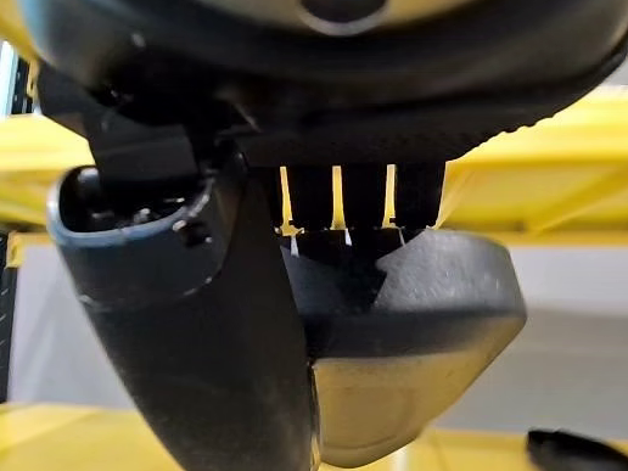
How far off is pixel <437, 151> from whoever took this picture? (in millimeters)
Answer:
71
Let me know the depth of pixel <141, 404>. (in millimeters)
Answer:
63
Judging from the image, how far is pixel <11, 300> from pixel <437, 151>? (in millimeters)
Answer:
1092
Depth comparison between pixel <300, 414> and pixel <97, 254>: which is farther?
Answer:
pixel <300, 414>
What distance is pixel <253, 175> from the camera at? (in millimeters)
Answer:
68
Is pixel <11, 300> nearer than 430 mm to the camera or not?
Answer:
no
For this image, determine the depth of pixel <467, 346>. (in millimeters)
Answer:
83
